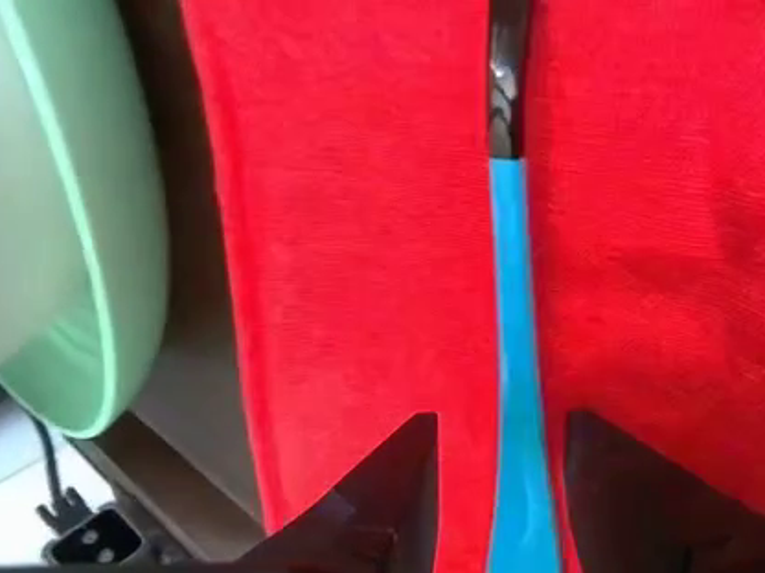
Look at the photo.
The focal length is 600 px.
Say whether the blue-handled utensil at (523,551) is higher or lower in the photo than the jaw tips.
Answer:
Lower
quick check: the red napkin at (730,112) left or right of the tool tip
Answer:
Right
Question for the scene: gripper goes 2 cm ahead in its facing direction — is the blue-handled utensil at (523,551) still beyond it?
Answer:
No
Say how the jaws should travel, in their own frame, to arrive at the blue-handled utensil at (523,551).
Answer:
0.7 cm to the right, then 3.5 cm down, then 0.8 cm forward
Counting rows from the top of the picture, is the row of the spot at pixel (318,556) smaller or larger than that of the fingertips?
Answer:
Larger
